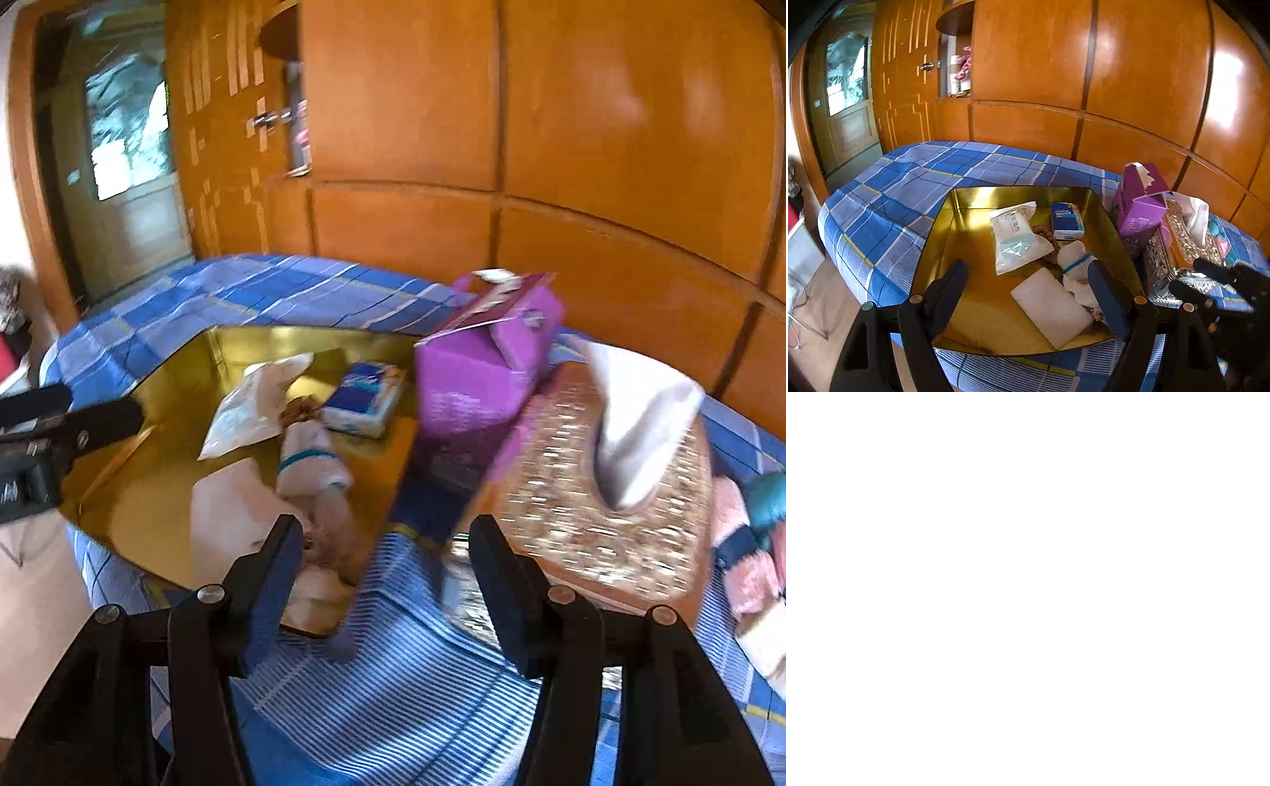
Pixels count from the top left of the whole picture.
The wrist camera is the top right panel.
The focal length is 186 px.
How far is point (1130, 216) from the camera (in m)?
0.229
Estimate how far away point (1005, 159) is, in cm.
52.4
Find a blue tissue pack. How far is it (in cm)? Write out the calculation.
Position in the image: (1067, 222)
Edges: (1051, 222), (1081, 219)
Span in pixels = √((1081 − 1051)² + (222 − 219)²) = 30 px
Real span ≈ 5.3 cm
Distance from the camera = focal length × real span / span in pixels = 186 × 5.3 / 30 = 32.9 cm
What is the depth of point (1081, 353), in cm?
16.5
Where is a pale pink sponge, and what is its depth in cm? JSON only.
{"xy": [1052, 306], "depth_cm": 19.3}
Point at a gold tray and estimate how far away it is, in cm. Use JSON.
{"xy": [957, 211], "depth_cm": 34.8}
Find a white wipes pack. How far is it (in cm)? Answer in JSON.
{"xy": [1018, 238], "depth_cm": 25.2}
